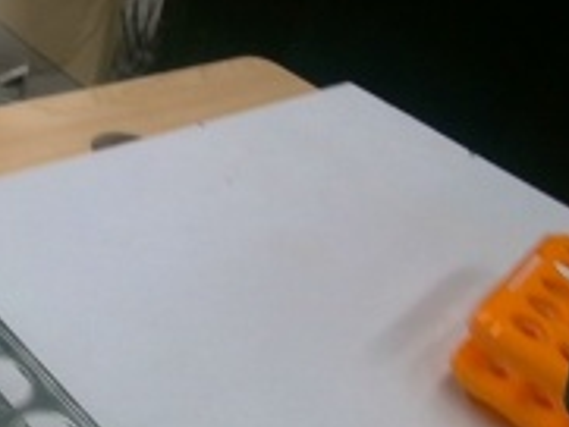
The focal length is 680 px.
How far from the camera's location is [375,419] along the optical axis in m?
0.313

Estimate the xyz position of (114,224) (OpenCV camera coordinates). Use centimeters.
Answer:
(-9.3, 0.6, 36.6)

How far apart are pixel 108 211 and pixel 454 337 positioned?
19.9cm

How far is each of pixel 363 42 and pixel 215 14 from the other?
0.334 metres

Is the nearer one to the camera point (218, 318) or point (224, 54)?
point (218, 318)

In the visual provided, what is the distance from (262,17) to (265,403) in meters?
1.317

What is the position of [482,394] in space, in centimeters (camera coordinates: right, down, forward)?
(8.9, 8.3, 32.7)

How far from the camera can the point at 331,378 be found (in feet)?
1.066

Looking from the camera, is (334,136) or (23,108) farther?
(334,136)

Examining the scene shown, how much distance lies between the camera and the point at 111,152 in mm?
426

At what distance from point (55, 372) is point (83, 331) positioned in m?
0.029

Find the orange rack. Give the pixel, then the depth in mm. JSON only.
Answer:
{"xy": [532, 362], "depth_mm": 310}

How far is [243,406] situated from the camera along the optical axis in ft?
0.956

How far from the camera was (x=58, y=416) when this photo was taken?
0.559ft

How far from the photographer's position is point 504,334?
0.315 metres

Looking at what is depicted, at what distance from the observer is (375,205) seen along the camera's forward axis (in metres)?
0.472

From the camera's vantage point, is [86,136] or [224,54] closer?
[86,136]

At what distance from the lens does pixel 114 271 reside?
0.335 m
